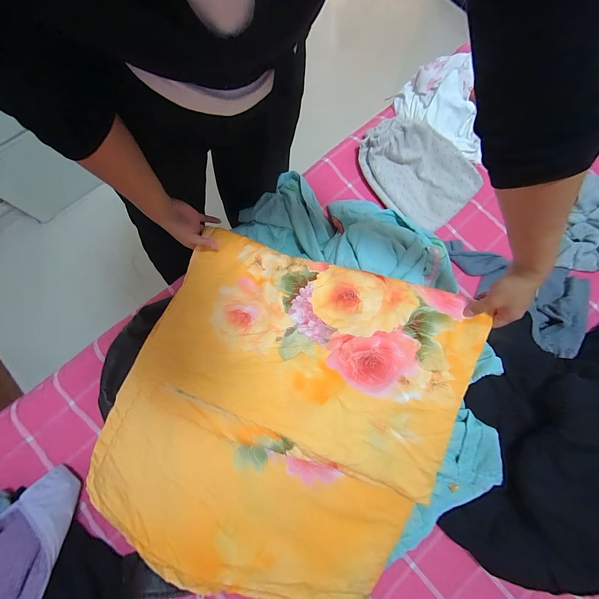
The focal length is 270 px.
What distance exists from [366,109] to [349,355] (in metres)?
2.168

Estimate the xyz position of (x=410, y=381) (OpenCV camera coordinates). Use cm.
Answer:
(19.0, 14.1, 47.1)

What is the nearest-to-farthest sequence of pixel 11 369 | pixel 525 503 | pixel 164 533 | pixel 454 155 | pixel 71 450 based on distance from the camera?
pixel 164 533, pixel 525 503, pixel 71 450, pixel 454 155, pixel 11 369

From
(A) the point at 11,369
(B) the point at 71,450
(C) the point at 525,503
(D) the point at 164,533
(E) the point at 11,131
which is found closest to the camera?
(D) the point at 164,533

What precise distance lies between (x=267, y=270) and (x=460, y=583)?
738 mm

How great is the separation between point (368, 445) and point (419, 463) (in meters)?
0.084

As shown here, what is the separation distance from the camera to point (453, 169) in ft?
2.348

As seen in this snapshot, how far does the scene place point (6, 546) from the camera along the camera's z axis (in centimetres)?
48.2

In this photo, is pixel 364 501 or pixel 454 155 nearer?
pixel 364 501

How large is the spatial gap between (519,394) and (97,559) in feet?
2.875

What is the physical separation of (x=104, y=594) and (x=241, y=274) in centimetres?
64.6

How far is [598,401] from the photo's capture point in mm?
497

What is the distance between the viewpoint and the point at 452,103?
707 millimetres

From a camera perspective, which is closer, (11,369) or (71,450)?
(71,450)

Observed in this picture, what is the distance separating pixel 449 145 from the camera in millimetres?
704

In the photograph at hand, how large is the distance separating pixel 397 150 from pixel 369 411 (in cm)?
62.4

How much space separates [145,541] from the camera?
0.450 metres

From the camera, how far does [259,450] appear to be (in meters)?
0.488

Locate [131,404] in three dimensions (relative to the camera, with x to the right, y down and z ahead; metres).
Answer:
(-0.318, 0.199, 0.519)

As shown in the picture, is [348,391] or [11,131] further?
[11,131]

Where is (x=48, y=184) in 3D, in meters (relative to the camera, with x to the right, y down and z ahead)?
(-1.008, -0.462, 1.102)

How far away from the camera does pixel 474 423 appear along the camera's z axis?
19.90 inches

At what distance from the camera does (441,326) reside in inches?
19.48
